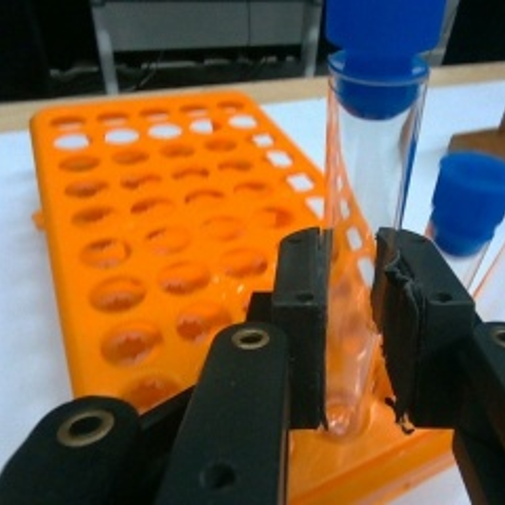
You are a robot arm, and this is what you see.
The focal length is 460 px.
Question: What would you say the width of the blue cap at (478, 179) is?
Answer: 1.4 centimeters

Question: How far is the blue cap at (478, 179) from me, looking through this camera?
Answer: 9.0 centimeters

